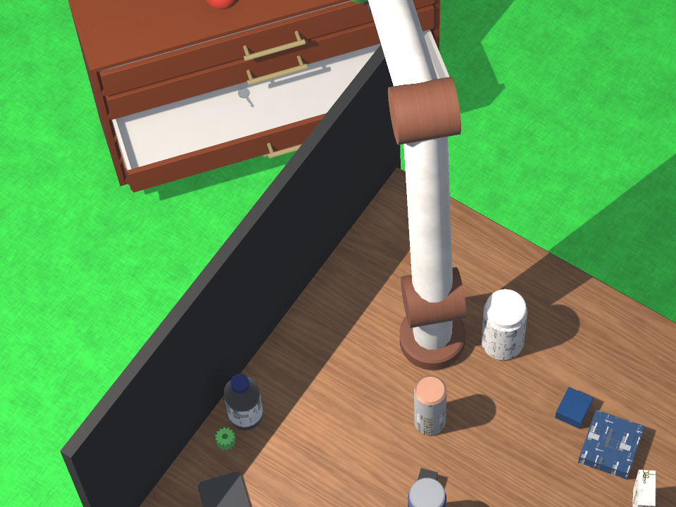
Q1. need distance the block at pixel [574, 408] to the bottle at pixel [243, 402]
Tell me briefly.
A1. 0.55 metres

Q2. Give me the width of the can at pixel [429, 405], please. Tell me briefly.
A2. It measures about 0.05 metres.

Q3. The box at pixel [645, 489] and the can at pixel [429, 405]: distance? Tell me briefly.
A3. Roughly 0.37 metres.

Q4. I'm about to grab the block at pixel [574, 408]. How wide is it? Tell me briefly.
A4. 0.05 metres, roughly.

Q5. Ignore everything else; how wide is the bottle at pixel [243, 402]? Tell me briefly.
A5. My estimate is 0.06 metres.

